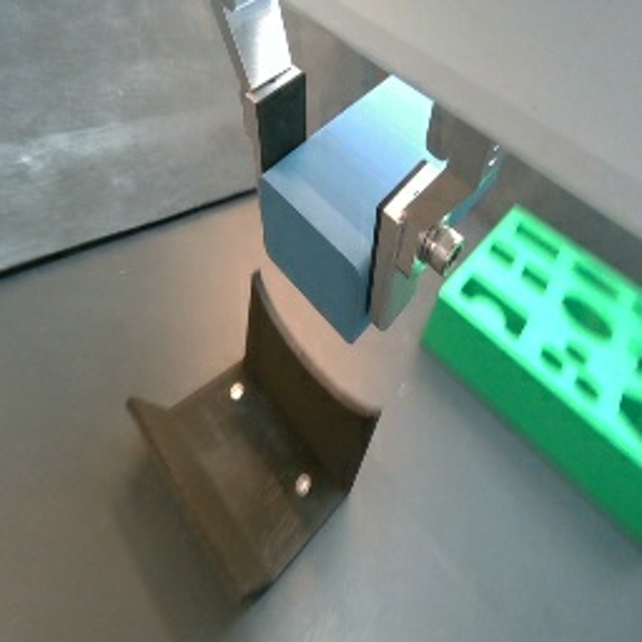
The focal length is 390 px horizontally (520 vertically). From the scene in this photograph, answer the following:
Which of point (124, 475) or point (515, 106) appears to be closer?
point (515, 106)

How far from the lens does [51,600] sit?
8.39 inches

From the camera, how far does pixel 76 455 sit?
0.260 m

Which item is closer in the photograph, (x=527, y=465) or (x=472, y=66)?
(x=472, y=66)

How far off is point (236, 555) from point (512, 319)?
12.17 inches

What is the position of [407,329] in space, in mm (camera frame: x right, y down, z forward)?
(98, 7, 408)

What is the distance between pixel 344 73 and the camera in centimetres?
61.2

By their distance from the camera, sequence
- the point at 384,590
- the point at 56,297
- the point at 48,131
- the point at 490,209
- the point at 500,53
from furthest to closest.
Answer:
the point at 490,209 > the point at 48,131 > the point at 56,297 > the point at 384,590 > the point at 500,53

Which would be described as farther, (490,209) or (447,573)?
(490,209)

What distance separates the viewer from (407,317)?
419mm

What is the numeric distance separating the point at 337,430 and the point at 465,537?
117 millimetres

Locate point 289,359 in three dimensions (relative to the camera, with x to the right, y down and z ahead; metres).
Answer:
(-0.017, 0.021, 0.283)

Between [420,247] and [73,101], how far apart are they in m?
0.391

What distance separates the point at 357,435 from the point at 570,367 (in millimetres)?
224

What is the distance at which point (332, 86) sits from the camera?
0.591 metres

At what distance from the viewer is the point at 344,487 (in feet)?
0.918

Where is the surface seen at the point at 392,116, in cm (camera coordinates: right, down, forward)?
(3.1, -6.1, 15.4)

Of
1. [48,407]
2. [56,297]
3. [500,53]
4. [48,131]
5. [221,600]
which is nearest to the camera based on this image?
[500,53]

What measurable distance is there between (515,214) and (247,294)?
360 millimetres

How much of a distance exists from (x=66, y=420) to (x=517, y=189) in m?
0.565

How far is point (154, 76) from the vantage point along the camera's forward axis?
0.420 m

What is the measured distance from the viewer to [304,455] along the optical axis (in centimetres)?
28.9

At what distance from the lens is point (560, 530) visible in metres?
0.309
